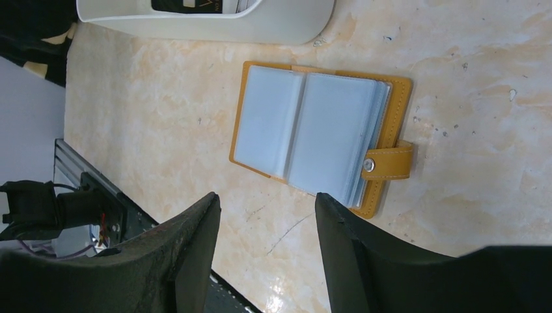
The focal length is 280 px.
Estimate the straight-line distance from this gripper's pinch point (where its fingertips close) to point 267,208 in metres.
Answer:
0.132

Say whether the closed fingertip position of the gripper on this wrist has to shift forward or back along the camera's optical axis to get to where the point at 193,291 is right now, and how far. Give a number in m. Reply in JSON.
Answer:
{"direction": "back", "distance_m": 0.053}

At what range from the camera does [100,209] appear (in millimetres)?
503

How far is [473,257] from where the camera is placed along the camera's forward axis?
3.9cm

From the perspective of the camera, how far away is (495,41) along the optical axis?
162 millimetres

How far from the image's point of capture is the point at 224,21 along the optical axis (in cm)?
19.6

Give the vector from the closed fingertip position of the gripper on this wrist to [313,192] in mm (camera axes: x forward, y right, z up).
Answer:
(77, 34, -7)

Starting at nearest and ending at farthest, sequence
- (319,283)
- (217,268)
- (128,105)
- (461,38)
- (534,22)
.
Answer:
1. (534,22)
2. (461,38)
3. (319,283)
4. (217,268)
5. (128,105)

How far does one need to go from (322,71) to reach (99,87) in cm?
47.8

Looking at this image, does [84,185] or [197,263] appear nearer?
[197,263]

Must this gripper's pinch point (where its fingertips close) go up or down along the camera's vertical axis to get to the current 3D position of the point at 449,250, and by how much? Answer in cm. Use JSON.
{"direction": "down", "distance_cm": 3.9}

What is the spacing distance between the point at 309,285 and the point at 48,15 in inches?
25.87

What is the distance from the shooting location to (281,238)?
0.268m

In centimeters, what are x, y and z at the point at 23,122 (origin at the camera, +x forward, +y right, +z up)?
(64.5, -58.8, 8.2)

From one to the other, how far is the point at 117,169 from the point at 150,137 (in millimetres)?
132

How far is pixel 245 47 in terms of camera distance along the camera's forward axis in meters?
0.287

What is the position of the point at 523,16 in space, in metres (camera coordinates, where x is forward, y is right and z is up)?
(0.154, 0.137, 0.078)

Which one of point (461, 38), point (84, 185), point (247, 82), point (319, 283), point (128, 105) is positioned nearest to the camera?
point (461, 38)

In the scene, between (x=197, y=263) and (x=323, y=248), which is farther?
(x=323, y=248)

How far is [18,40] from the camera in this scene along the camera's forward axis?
0.550 metres

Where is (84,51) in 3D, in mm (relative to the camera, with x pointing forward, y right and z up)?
(565, -389, 218)

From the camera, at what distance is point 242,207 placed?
299mm

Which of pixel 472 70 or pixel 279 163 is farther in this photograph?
pixel 279 163

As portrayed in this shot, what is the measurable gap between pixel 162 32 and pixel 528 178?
13.86 inches

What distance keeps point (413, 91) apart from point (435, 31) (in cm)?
3.9

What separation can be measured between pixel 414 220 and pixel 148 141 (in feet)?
1.219

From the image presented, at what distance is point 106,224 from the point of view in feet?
1.643
